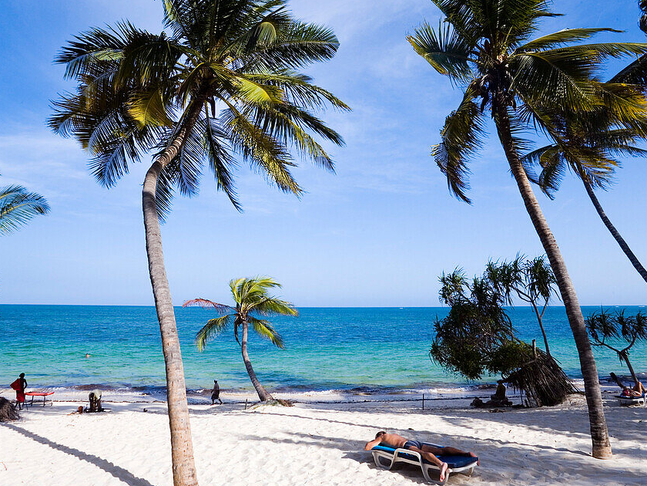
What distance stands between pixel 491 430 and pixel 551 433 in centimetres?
121

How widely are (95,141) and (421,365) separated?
31338 millimetres

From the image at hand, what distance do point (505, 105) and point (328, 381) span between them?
23.7 meters

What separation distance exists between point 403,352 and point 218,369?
20.6m

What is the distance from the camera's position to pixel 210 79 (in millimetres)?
7006

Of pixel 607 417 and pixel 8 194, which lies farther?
pixel 8 194

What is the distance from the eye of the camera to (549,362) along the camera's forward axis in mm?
13241

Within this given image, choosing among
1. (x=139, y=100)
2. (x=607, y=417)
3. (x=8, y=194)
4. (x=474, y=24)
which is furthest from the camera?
(x=8, y=194)

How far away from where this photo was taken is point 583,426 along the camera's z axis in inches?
368

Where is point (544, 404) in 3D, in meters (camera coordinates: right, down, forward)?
(7.16, 5.23, 13.13)

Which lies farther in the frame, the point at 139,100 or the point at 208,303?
the point at 208,303

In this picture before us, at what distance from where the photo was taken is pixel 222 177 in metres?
9.13

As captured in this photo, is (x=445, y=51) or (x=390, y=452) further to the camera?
(x=445, y=51)

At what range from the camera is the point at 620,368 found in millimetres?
30510

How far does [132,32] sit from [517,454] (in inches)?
380

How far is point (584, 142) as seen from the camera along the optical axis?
9116 millimetres

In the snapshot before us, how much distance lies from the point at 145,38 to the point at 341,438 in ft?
27.8

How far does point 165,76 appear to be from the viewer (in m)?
6.50

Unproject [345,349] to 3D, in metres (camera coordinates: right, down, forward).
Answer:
(2.55, 12.52, 47.20)

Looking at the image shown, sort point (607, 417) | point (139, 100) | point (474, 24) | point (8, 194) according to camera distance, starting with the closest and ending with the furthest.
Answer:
1. point (139, 100)
2. point (474, 24)
3. point (607, 417)
4. point (8, 194)

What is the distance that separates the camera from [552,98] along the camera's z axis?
7300 millimetres

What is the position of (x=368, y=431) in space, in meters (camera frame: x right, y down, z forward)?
(1.04, 4.39, 9.36)

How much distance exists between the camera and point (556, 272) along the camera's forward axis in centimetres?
735
